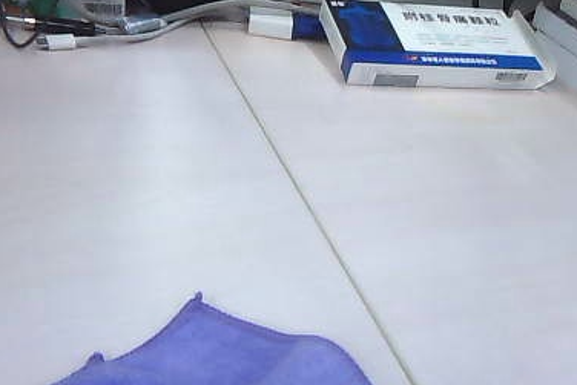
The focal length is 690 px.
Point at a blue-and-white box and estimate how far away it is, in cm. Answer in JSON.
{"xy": [389, 45], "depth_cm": 58.8}
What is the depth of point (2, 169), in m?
0.391
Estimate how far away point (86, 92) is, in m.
0.478
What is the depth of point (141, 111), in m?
0.472
